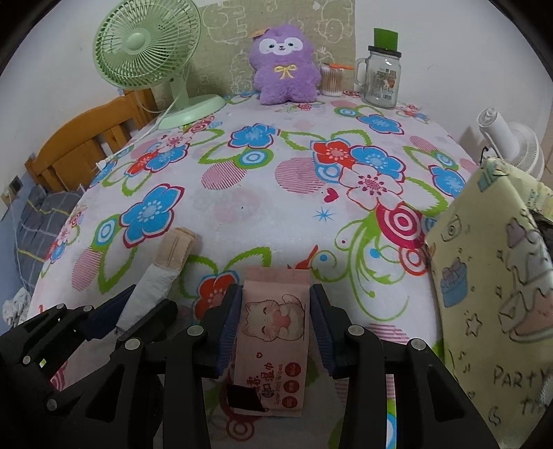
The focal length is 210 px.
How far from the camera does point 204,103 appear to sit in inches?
15.02

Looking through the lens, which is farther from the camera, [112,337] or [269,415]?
[112,337]

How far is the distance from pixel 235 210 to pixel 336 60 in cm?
49.9

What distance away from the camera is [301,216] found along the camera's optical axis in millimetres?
181

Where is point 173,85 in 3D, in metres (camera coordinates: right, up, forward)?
(-0.220, 0.330, 0.338)

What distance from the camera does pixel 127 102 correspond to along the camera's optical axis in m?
0.408

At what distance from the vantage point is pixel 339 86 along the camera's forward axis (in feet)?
1.253

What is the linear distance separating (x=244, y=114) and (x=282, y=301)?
14.04 inches

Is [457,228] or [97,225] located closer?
[457,228]

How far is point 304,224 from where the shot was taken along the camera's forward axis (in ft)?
0.577

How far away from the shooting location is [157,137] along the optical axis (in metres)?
0.345

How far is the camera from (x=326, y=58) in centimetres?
38.1

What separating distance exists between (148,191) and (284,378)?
254mm

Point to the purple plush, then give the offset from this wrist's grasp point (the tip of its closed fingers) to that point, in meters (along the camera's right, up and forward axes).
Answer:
[285, 66], offset (0.020, 0.370, 0.188)

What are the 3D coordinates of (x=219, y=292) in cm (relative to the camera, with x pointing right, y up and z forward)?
(-4.0, -3.9, 14.6)

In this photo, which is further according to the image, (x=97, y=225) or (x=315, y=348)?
(x=97, y=225)

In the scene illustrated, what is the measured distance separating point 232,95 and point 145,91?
0.256 m

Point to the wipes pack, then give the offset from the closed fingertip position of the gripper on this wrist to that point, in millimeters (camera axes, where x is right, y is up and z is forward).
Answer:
(273,335), offset (-2, -20, -16)

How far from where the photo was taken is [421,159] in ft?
0.747
